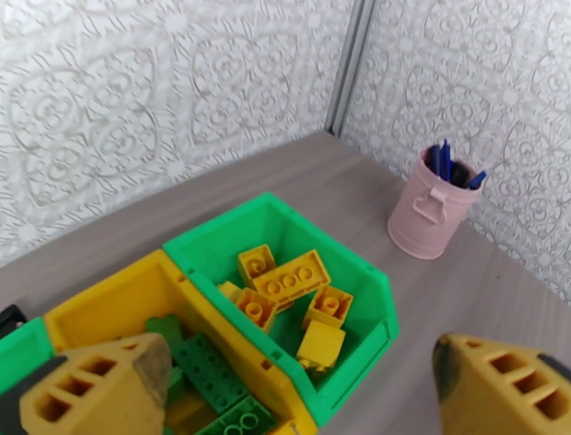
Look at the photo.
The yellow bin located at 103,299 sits 20.1 centimetres from the camera.
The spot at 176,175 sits 44.4 centimetres from the camera.
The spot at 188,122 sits 40.6 centimetres from the camera.
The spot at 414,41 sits 45.9 centimetres from the camera.
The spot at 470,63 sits 40.4 centimetres from the camera.
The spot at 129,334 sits 24.2 centimetres from the camera.
